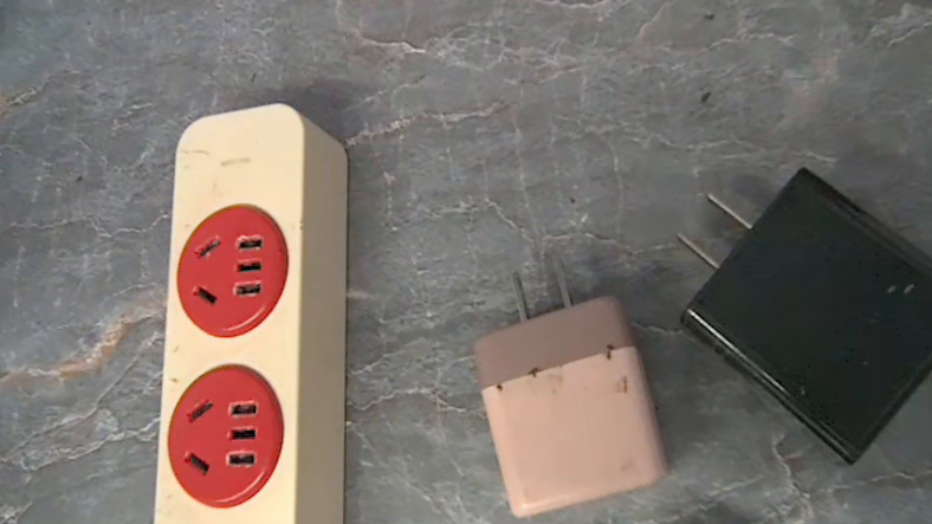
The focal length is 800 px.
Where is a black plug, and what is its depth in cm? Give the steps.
Position in the image: (829, 309)
Opposite edges: (745, 374), (873, 218)
Size in pixels = √((873 − 745)² + (374 − 218)²) = 202 px
Real size ≈ 4.6 cm
Depth = focal length × real size ÷ size in pixels = 800 × 4.6 ÷ 202 = 18.2 cm
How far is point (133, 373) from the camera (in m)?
0.273
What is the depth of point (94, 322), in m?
0.281
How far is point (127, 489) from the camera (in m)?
0.265
